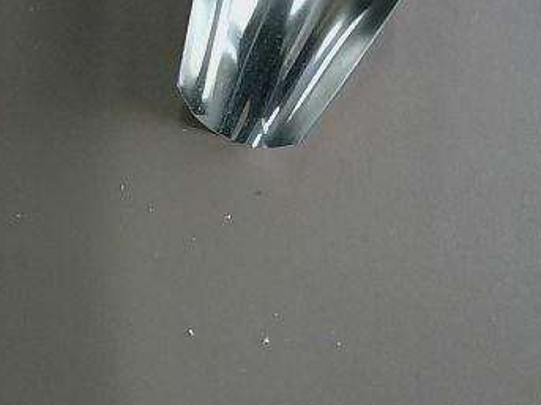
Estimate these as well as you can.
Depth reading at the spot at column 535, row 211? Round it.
about 15 inches
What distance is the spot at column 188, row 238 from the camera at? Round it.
about 15 inches
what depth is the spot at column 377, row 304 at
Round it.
about 15 inches
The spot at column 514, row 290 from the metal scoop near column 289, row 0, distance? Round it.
about 8 inches
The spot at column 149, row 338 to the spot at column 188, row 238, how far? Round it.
about 2 inches
